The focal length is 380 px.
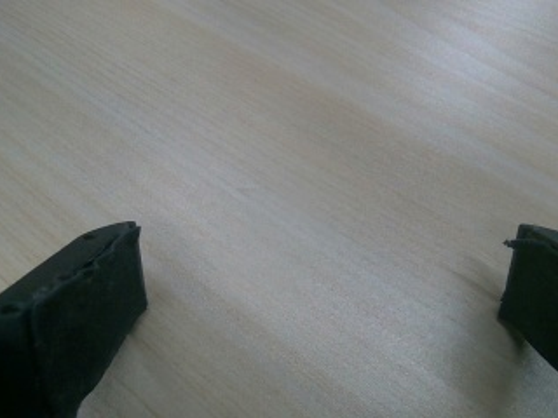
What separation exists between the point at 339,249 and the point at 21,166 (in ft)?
0.33

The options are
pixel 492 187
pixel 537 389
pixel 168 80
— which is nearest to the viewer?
pixel 537 389

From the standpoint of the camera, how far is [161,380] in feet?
0.30

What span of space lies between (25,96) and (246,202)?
89mm

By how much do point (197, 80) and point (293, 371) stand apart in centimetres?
10.1

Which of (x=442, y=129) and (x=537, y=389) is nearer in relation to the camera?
(x=537, y=389)

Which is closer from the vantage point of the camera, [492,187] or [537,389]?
[537,389]

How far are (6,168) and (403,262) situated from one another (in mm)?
124

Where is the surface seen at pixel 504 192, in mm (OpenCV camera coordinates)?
(69, -5, 114)

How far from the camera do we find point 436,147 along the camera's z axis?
0.399ft

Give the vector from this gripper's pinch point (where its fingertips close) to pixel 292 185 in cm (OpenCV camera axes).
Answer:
(-0.8, -1.4, 0.3)

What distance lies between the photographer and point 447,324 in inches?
3.79

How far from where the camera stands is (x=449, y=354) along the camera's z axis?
9.3cm

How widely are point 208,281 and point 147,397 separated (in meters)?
0.03

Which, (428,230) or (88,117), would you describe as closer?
(428,230)

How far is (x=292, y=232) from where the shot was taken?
0.11 meters

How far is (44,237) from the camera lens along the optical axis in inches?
4.27

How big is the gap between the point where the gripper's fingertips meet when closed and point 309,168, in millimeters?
20

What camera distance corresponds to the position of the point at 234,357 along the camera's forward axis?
0.09 meters

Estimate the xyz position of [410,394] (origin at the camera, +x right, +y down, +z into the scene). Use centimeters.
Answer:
(3.1, 4.4, 8.9)

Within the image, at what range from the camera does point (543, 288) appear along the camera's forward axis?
0.07 m

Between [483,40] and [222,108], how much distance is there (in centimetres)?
10.5

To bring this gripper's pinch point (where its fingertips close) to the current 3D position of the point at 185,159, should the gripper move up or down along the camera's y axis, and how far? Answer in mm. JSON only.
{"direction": "up", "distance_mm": 22}

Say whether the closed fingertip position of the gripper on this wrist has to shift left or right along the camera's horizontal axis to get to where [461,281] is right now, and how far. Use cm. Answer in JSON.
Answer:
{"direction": "right", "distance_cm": 3.8}

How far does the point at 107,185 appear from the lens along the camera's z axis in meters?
0.12

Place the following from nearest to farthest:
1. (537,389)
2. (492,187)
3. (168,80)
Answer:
(537,389), (492,187), (168,80)

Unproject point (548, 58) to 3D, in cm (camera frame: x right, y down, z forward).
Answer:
(10.2, -5.7, 14.0)
